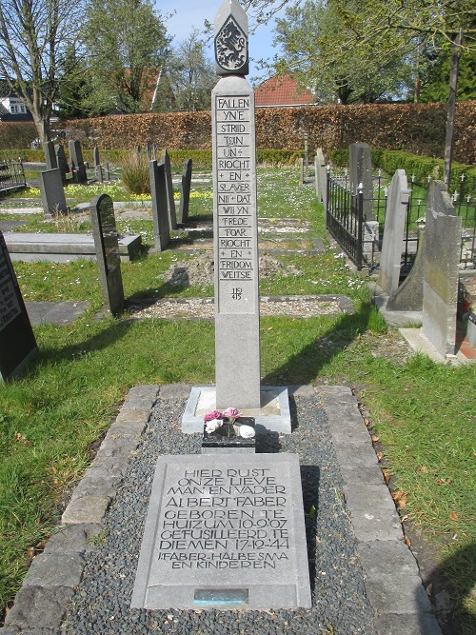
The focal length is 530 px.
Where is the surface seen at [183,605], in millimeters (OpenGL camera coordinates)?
(-258, -1360, -2475)

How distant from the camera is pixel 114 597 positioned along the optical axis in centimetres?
260

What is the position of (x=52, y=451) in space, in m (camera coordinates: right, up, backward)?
(-1.34, -0.97, -3.81)

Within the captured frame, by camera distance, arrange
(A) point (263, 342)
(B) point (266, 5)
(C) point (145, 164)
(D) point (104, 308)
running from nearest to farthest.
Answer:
(A) point (263, 342)
(D) point (104, 308)
(B) point (266, 5)
(C) point (145, 164)

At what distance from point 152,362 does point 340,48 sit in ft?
23.7

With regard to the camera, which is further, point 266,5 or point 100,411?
point 266,5

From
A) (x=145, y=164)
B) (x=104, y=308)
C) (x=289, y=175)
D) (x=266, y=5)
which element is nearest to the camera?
(x=104, y=308)

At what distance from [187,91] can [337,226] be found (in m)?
39.8

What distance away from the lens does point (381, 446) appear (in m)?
3.81

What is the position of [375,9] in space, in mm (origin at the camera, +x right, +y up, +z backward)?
(2366, 5289, -9031)

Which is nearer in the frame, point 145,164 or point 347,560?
point 347,560

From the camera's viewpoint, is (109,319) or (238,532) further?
(109,319)

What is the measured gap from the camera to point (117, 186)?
1836 centimetres

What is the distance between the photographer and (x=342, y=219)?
1005 centimetres

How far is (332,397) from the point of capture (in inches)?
177

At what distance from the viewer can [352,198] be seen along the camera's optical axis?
29.8 ft

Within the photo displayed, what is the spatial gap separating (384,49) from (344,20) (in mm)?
903

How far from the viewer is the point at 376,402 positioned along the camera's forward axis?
4.37 m

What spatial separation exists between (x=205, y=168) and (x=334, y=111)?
696 centimetres

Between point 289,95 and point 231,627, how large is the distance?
141 ft

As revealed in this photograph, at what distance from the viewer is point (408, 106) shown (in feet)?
78.8

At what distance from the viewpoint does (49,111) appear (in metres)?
28.3

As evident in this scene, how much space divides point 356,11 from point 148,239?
6.63m
